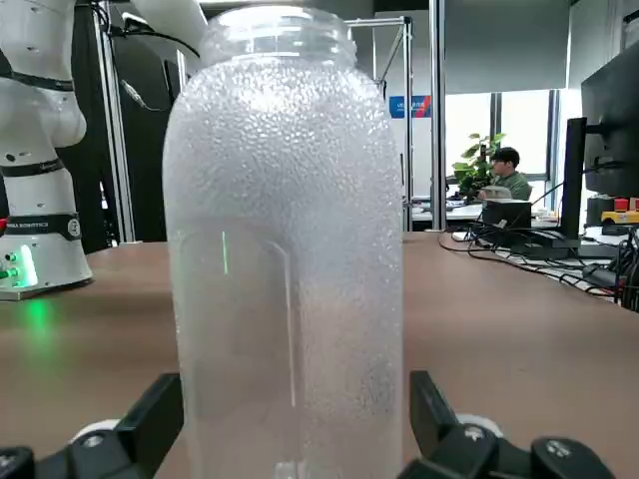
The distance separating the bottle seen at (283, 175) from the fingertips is 85 mm.
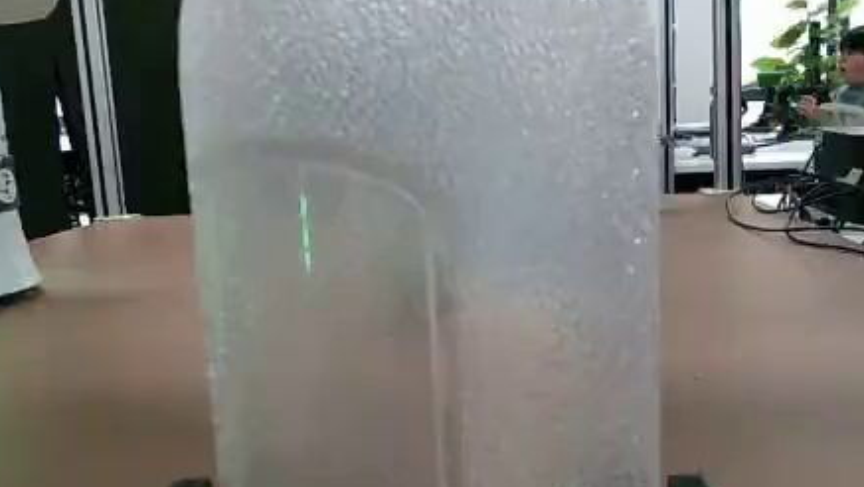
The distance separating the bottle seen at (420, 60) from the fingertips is 89 mm.
